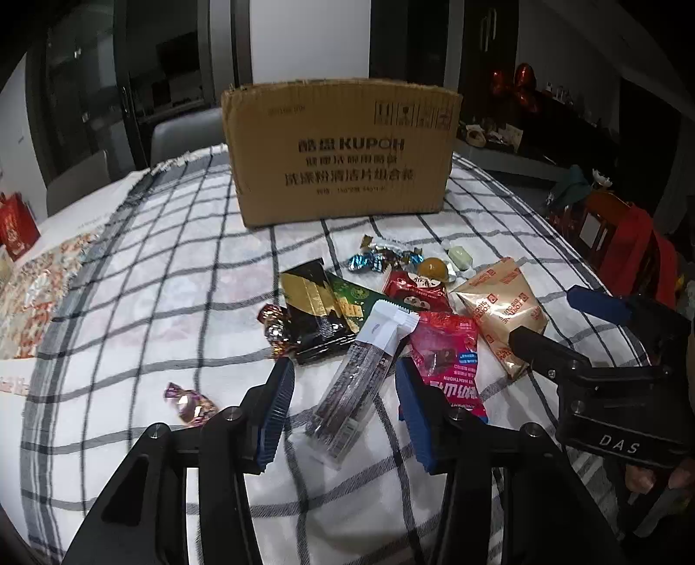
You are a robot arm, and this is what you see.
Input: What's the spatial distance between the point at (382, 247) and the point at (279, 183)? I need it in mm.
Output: 119
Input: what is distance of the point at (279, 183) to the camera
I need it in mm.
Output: 242
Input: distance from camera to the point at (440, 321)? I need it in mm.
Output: 173
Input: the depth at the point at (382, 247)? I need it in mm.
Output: 232
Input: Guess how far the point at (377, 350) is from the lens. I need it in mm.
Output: 153
